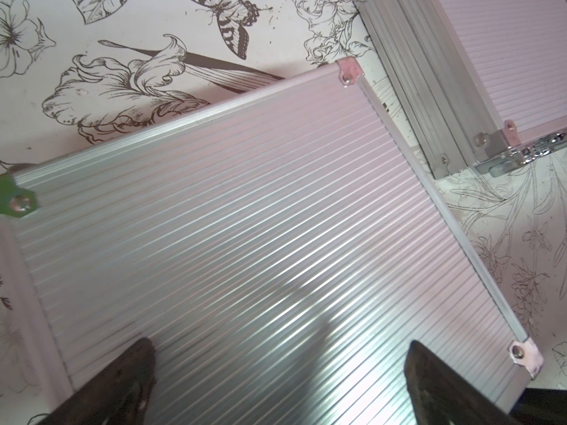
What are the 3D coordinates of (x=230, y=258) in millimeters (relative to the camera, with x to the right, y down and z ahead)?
(-24, 19, 114)

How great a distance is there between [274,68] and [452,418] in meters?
0.24

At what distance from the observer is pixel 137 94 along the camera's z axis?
0.19 metres

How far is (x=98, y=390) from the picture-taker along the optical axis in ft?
0.22

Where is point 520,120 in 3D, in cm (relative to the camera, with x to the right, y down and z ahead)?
(18.7, -6.8, 20.1)

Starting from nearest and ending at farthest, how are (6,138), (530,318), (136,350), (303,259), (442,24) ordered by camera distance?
(136,350) < (303,259) < (6,138) < (442,24) < (530,318)

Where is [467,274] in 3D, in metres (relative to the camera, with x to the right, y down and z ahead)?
(0.107, 0.034, 0.148)

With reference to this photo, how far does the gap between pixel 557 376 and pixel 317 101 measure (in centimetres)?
31.2

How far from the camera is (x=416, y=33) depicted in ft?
0.74

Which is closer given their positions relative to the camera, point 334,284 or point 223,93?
point 334,284

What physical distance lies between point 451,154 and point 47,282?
0.29m

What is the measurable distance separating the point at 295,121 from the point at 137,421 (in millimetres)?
140

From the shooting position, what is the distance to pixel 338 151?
0.15 metres

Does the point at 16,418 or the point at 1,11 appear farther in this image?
the point at 1,11

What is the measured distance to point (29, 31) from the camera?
175 mm

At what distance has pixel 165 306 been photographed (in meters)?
0.10

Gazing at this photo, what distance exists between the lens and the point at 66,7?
187mm

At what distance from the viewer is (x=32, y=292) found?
93mm

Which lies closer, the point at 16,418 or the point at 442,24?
the point at 16,418

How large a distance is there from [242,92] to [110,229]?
0.501 feet

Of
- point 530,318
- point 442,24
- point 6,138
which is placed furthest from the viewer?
point 530,318

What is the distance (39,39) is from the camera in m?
0.18

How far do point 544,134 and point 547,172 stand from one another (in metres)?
0.14
